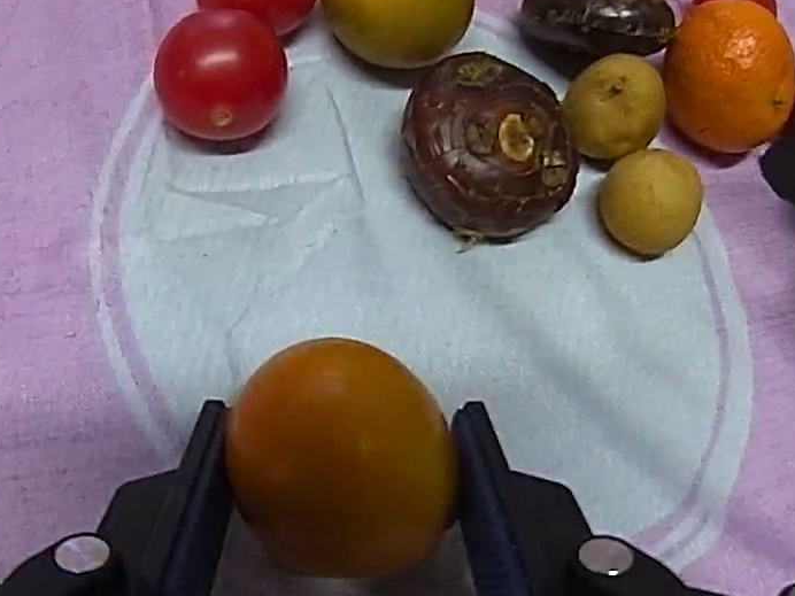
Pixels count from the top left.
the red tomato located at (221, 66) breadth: 2.8 centimetres
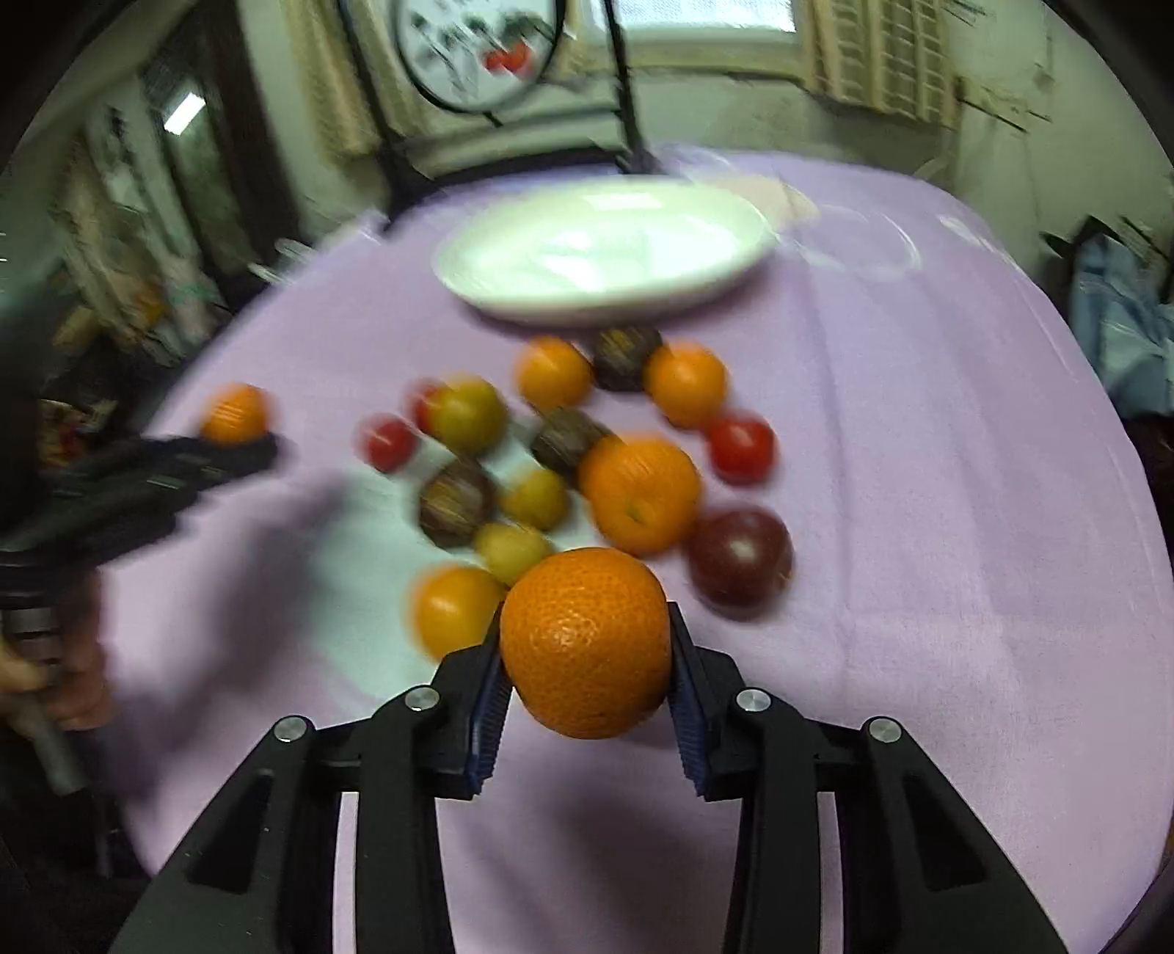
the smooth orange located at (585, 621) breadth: 3.6 centimetres
